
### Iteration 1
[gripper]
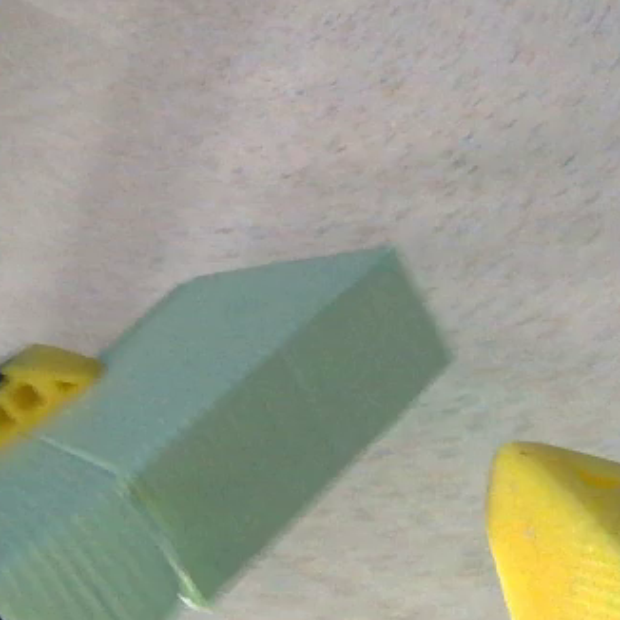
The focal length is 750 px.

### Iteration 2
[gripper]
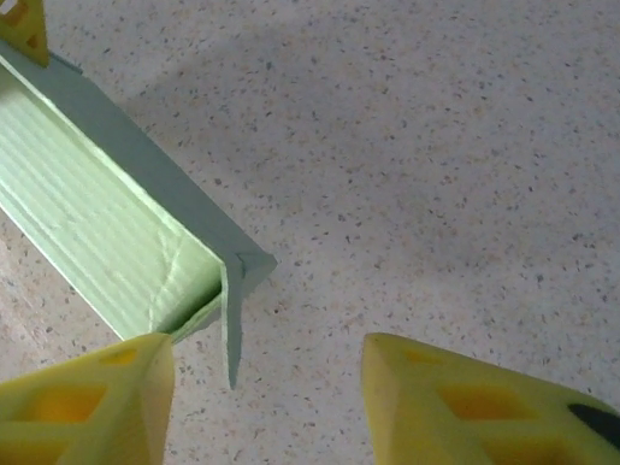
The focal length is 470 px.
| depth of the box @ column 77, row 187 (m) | 0.14 |
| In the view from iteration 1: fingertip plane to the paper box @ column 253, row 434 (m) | 0.08 |
